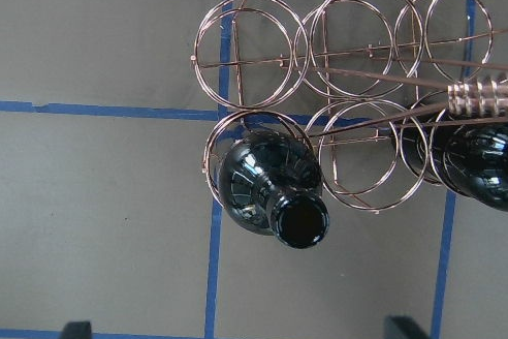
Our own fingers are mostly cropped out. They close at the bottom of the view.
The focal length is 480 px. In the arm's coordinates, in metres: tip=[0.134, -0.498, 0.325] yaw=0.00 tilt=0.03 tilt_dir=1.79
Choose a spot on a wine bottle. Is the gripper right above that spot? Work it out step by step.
Wine bottle: at (270, 175)
Going straight down, the gripper lands at: (215, 190)
Offset right in the picture ≈ 0.032 m
Offset up in the picture ≈ 0.035 m
Picture right, in the arm's axes = (cos(yaw), sin(yaw)) = (cos(0.00), sin(0.00)) = (1.000, 0.000)
Picture up, in the arm's axes = (-sin(yaw), cos(yaw)) = (0.000, 1.000)
Move = offset right * picture right + offset up * picture up = 0.032 * (1.000, 0.000) + 0.035 * (0.000, 1.000) = (0.032, 0.035) m
Target = tip + move = (0.134, -0.498) + (0.032, 0.035) = (0.166, -0.463) m
Length of the move = sqrt(0.032^2 + 0.035^2) = 0.047 m
Lined up (within 0.02 m)? 0.047 >= 0.02, so no
